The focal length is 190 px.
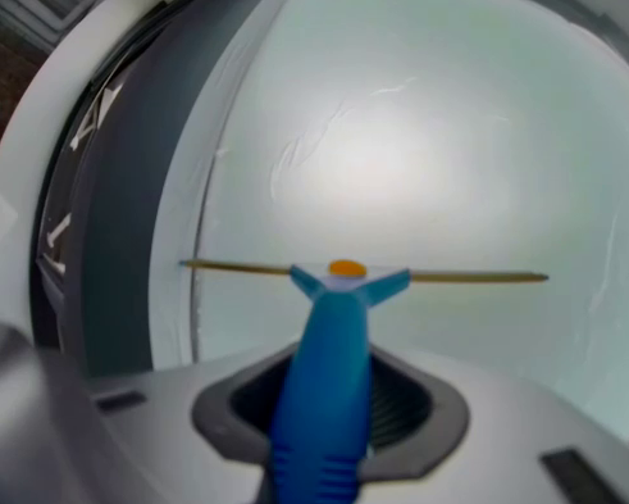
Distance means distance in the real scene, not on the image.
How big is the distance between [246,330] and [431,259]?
188 millimetres

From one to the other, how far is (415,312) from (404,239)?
2.53 inches

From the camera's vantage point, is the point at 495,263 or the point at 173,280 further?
the point at 173,280

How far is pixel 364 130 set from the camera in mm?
173

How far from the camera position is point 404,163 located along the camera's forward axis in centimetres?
16.0

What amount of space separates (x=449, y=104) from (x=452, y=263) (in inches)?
7.01

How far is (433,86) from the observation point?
0.16m

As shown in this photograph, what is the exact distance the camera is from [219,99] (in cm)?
20.1

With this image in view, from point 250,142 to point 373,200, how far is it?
15.9 centimetres

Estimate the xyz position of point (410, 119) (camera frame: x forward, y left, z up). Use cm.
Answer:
(16.2, -9.8, 13.8)

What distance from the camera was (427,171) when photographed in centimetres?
15.4

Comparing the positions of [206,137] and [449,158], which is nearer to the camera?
[449,158]

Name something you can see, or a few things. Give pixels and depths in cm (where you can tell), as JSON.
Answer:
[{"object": "blue handle", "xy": [323, 414], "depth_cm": 6.0}, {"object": "blade", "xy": [365, 271]}]

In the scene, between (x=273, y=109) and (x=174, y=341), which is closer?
(x=174, y=341)

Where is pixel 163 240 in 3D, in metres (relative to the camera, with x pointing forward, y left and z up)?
(0.165, 0.150, 0.011)

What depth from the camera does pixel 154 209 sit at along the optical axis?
0.15 metres

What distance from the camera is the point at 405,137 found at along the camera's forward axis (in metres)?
0.16

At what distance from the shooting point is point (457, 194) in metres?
0.14
